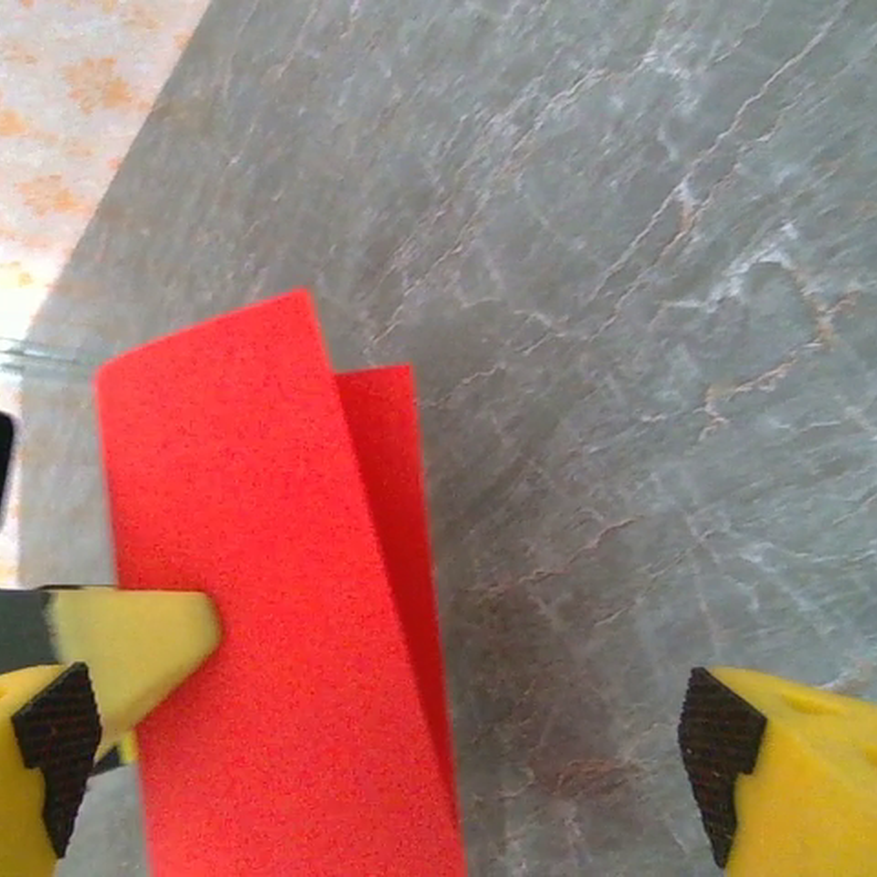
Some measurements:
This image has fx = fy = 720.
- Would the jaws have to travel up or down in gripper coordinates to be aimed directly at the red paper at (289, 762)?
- It's down.
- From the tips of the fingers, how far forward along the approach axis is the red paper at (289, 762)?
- About 5.4 centimeters along the axis.
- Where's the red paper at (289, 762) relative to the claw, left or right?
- For the red paper at (289, 762), it's left.
